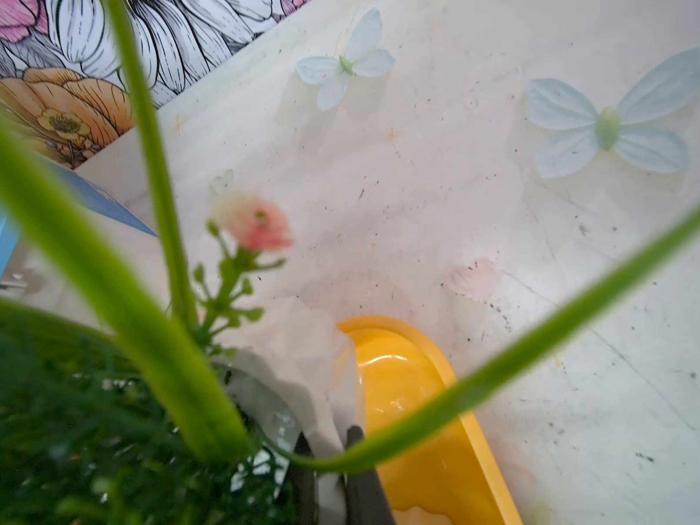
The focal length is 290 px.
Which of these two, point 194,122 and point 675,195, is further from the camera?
point 194,122

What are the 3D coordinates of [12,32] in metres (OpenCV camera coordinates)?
(-0.415, -0.264, 0.336)

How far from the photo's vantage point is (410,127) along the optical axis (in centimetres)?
29.3

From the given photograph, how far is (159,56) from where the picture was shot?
40.4 cm

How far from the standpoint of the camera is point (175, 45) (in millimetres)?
401

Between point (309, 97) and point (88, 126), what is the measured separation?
405 mm

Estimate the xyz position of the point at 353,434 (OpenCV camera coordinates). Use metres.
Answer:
(0.001, 0.048, 0.087)

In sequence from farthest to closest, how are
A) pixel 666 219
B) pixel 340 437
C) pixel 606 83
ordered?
pixel 606 83 > pixel 666 219 > pixel 340 437

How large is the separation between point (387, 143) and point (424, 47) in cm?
10.4

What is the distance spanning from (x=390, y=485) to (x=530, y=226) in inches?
8.49

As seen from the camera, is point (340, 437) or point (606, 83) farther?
point (606, 83)

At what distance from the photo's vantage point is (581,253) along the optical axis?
0.224 meters

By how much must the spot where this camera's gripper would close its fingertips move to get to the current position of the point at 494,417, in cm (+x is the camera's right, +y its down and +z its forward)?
(11.1, 5.1, 12.5)

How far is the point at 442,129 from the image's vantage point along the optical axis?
0.920 ft

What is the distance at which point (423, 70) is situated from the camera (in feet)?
0.998

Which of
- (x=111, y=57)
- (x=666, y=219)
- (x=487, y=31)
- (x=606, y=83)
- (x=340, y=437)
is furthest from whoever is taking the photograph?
(x=111, y=57)

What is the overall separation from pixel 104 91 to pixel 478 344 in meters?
0.590

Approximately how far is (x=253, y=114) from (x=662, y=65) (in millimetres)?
375

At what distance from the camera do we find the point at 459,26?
30.3cm

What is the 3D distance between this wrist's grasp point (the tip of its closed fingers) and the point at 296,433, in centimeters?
1.1

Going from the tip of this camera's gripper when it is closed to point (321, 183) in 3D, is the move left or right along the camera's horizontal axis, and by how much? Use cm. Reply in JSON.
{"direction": "left", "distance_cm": 2.5}

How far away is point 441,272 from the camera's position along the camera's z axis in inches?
9.88

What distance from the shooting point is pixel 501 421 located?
8.52 inches

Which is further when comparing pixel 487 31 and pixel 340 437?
pixel 487 31

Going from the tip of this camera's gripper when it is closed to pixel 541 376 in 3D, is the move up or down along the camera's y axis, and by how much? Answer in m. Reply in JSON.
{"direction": "down", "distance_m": 0.021}

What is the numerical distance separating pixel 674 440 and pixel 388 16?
410 mm

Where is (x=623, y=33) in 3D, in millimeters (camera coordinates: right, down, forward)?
(209, -164, 250)
